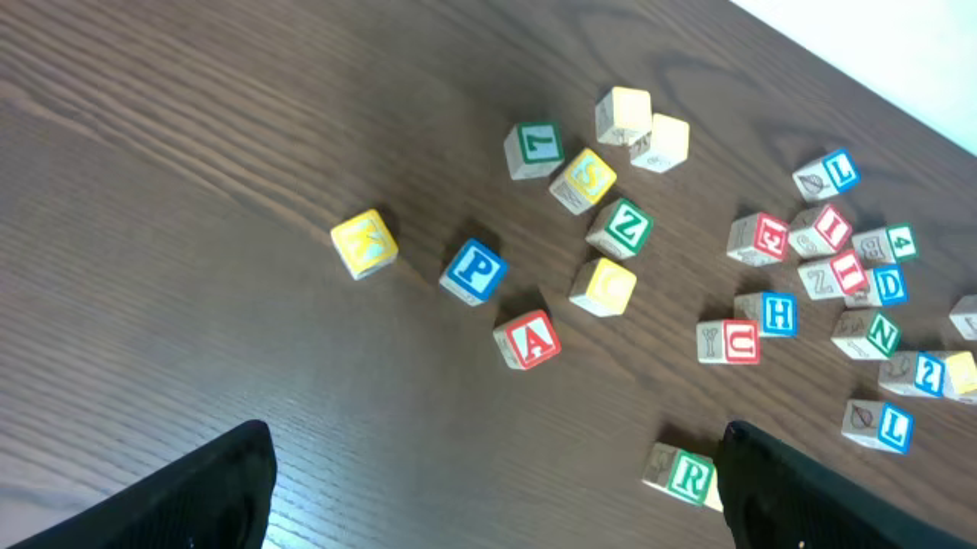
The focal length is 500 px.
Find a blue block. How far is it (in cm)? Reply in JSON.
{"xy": [477, 269], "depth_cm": 31.2}
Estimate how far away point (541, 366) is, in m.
0.34
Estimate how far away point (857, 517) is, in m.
0.06
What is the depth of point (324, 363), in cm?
30.9
